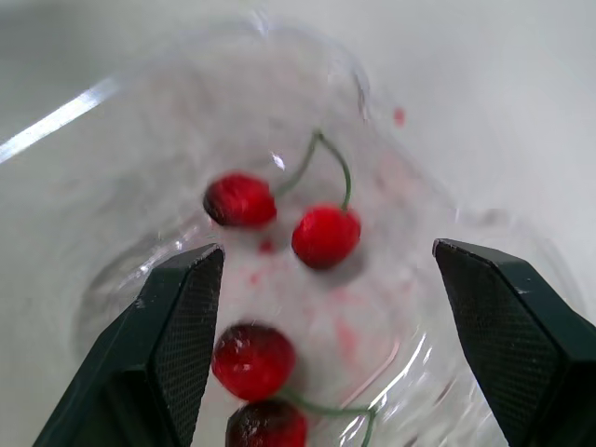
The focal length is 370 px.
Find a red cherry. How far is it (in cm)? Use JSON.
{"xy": [253, 363], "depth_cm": 13.2}
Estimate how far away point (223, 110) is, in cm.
17.9
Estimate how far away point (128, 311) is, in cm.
6.6
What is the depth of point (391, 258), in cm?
16.2
